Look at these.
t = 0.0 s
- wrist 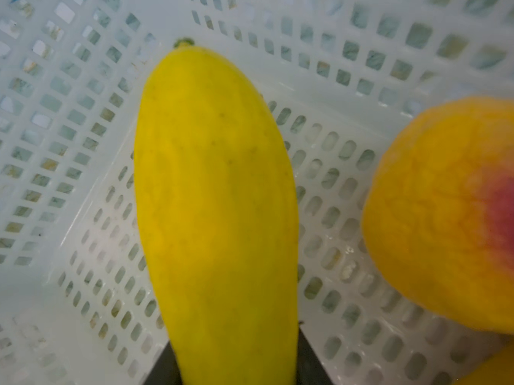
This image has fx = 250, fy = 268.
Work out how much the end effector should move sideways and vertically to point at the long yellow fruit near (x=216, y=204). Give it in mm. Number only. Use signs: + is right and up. (-3, 57)
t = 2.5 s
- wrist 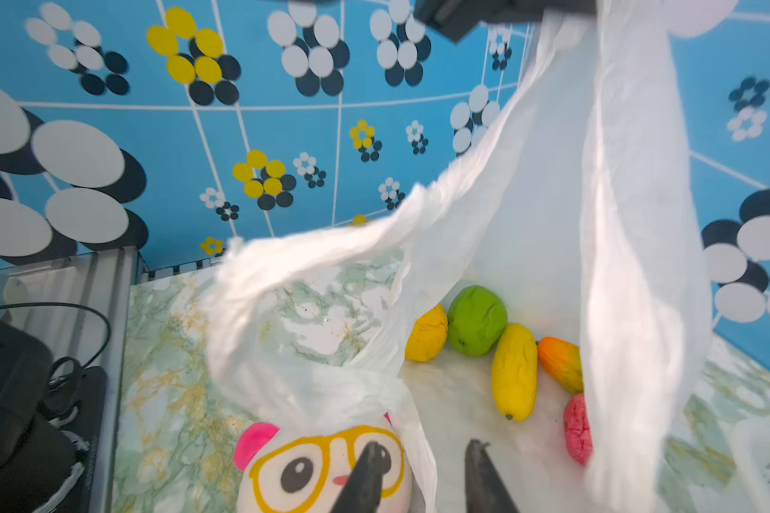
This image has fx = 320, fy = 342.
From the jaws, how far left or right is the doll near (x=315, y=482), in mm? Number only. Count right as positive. -69
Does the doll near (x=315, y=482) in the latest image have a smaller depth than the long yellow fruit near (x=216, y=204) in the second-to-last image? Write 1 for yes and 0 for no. 0
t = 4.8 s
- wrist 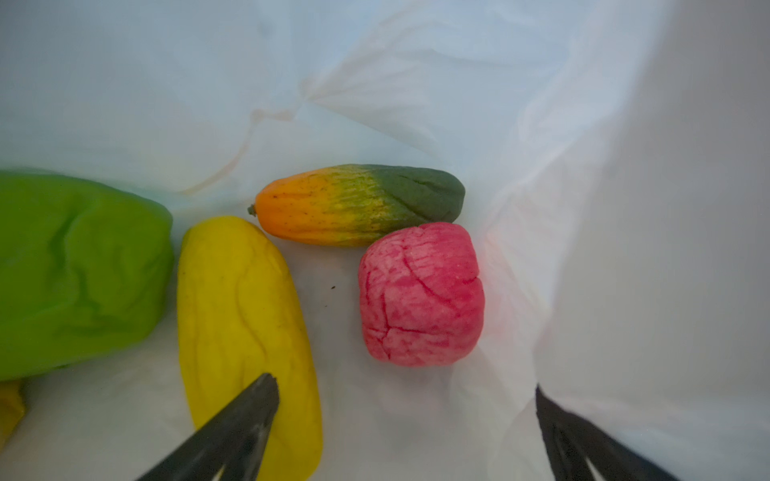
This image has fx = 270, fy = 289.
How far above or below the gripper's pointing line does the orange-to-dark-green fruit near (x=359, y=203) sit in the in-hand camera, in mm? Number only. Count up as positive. 37
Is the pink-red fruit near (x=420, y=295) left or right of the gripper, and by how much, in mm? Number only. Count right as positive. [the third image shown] 9
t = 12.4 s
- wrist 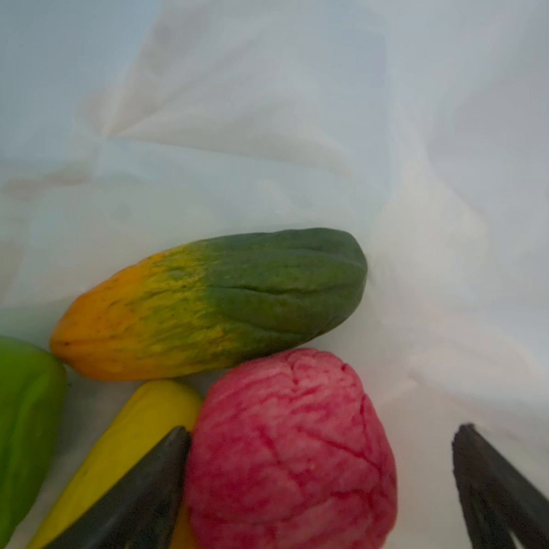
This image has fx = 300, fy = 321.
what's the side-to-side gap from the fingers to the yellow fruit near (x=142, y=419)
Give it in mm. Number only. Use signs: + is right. -60
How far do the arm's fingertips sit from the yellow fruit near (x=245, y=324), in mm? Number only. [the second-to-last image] 68
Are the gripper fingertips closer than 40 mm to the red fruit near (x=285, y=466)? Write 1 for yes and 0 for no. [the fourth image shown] 1
